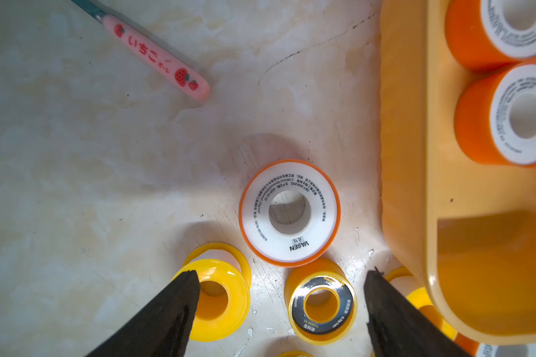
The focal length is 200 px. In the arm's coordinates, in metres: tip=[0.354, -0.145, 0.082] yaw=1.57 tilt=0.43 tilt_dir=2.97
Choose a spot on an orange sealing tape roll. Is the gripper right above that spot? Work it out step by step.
Orange sealing tape roll: pixel (289, 212)
Where the gripper would land: (271, 246)
Gap right in the picture ≈ 0.016 m
Gap up in the picture ≈ 0.017 m
Picture right, in the arm's axes = (cos(yaw), sin(yaw)) = (cos(1.57), sin(1.57)) = (0.001, 1.000)
Picture up, in the arm's axes = (-sin(yaw), cos(yaw)) = (-1.000, 0.001)
Move = gap right × picture right + gap up × picture up = 0.016 × (0.001, 1.000) + 0.017 × (-1.000, 0.001) = (-0.017, 0.016) m
Target = tip + move = (0.354, -0.145) + (-0.017, 0.016) = (0.337, -0.129) m
Length of the move = √((-0.017)² + 0.016²) = 0.023 m
Lined up (within 0.02 m)? 0.023 ≥ 0.02, so no
